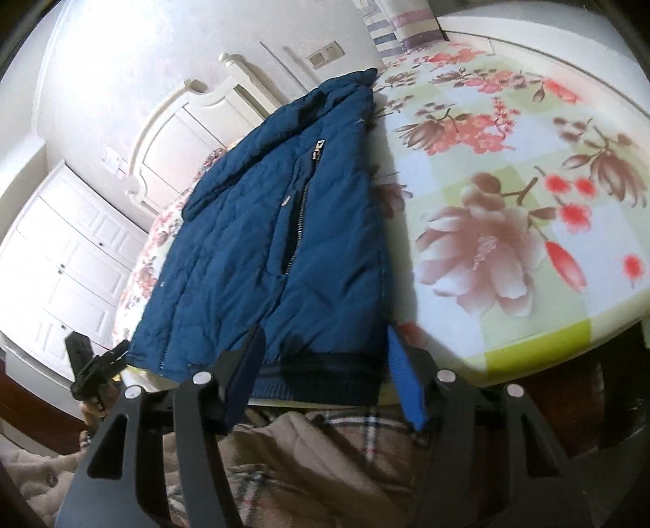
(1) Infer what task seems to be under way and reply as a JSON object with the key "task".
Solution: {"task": "handling a garment laid out on a bed, possibly to fold it"}
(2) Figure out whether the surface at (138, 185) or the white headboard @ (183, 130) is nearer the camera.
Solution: the white headboard @ (183, 130)
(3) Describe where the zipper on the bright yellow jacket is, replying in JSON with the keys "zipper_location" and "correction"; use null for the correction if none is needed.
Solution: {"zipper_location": "on the front of the garment, toward its upper right as seen in the photo", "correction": "The garment is blue, not bright yellow."}
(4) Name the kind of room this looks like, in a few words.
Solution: A bedroom
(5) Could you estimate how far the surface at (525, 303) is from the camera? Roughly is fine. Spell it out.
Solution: ninety-two millimetres
